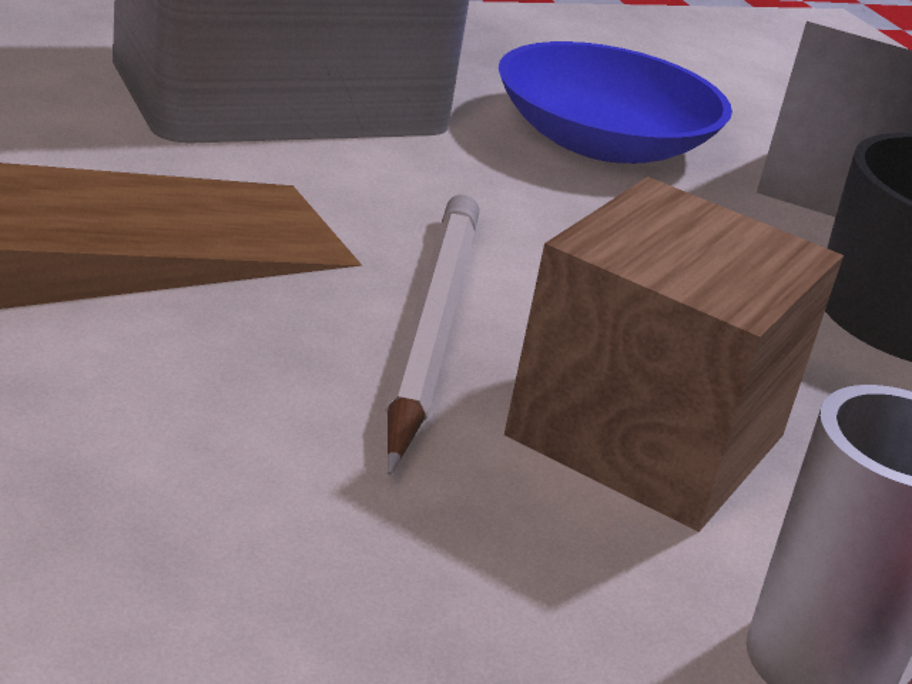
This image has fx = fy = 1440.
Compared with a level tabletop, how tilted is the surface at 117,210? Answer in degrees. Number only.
10

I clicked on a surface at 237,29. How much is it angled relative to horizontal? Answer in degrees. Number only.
90

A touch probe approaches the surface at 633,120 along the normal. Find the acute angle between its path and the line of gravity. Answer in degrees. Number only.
1

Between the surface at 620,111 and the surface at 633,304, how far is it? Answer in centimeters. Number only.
21.5

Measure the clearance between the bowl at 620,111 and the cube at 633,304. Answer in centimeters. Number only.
10.0

